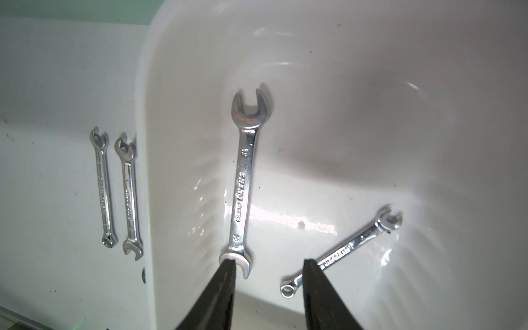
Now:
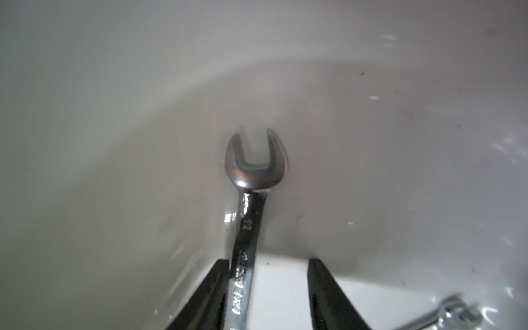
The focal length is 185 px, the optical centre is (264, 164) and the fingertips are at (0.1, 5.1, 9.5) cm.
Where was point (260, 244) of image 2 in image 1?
[254, 168]
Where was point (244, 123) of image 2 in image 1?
[242, 86]
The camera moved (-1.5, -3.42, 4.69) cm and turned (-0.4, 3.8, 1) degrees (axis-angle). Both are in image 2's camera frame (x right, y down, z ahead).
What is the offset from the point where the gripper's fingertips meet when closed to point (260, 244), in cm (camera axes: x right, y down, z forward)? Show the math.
Same point in image 1: (254, 168)
Lens distortion: small
With the camera's turn undone = (254, 168) rotated by (0.4, -3.8, -1) degrees = (242, 167)
Shift in y = 167 − 244 = -77 px
Pixels from centre = 167 − 164 = 3 px
Depth = (focal length × move down − pixels from centre × move ahead) / shift = (185 × (-3.42) − 3 × 4.69) / (-77) = (-632.7 − 14.07) / (-77) = -646.77 / (-77) = 8.4 cm
Right of the camera ≈ -0.2 cm
Down from the camera ≈ 3.4 cm
From the fingertips = (right, down, depth) − fingertips = (-0.2, 3.4, 8.4) − (0.1, 5.1, 9.5) = (-0.3, -1.7, -1.1) cm
Between the fingers? no
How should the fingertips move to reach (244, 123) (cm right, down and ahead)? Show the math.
Same point in image 1: (242, 86)
Lens distortion: small, but non-square pixels can throw off triangulation
Depth by eye ≈ 7.7 cm
Right of the camera = (x − centre x) × depth / focal length = (244 − 264) × 7.7 / 185 = -0.8 cm
Down from the camera = (y − centre y) × depth / focal length = (123 − 164) × 7.7 / 185 = -1.7 cm
From the fingertips = (right, down, depth) − fingertips = (-0.8, -1.7, 7.7) − (0.1, 5.1, 9.5) = (-0.9, -6.8, -1.8) cm
Between the fingers? no
